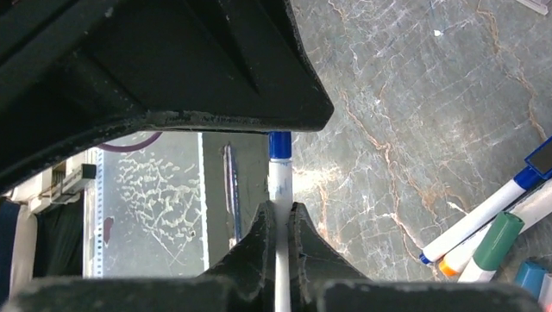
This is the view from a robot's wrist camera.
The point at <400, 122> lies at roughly 10 inches from the camera.
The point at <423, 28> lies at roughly 10 inches from the camera.
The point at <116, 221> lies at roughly 24 inches from the camera.
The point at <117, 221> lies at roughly 24 inches from the camera.
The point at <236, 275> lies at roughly 3 inches from the camera.
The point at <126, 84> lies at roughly 3 inches from the camera.
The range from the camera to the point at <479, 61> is 9 inches.
